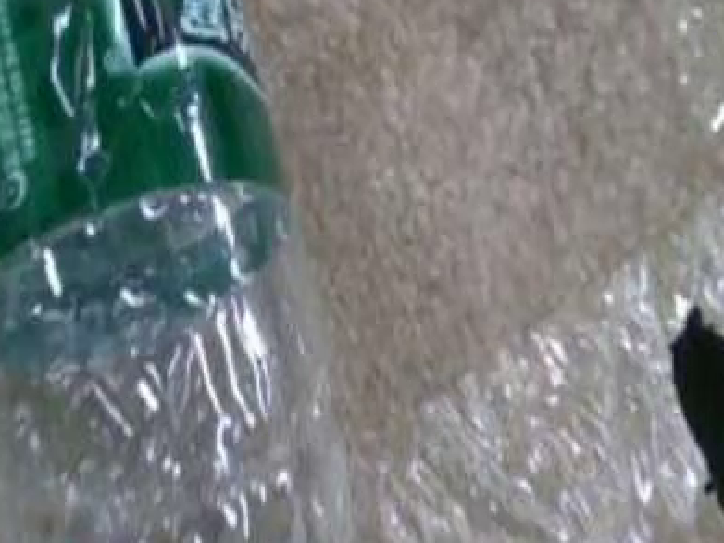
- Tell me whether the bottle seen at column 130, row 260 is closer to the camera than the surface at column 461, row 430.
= Yep.
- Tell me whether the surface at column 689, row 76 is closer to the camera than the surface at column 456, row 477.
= Nope.
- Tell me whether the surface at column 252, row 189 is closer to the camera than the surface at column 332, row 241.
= Yep.
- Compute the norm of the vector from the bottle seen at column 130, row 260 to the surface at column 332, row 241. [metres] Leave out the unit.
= 0.074
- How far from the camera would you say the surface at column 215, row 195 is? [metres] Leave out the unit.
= 0.130
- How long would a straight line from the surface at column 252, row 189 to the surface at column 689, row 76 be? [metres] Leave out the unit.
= 0.130
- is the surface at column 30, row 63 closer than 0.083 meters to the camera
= Nope.
